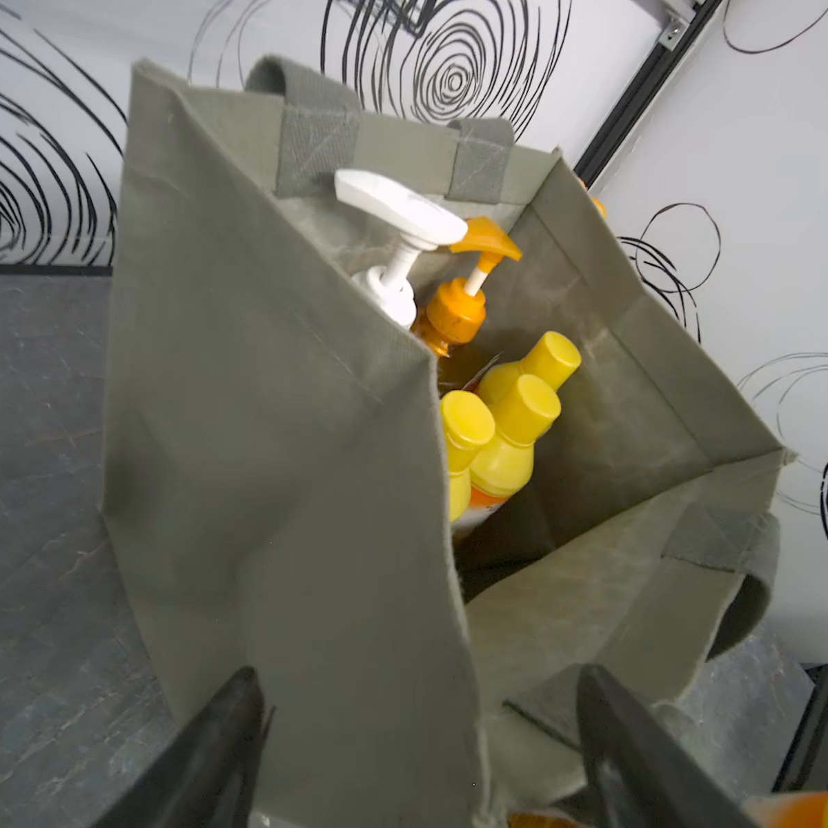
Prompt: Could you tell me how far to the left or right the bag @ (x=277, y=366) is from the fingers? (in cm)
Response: About 4.7 centimeters to the left.

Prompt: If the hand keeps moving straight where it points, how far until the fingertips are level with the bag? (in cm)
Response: Looks like 8.2 centimeters.

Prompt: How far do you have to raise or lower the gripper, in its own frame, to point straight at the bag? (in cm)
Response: Move 3.3 centimeters up.

